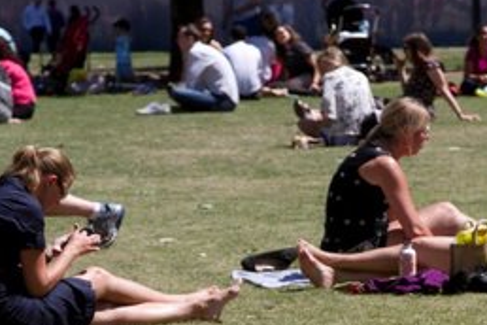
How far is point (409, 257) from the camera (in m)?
11.305
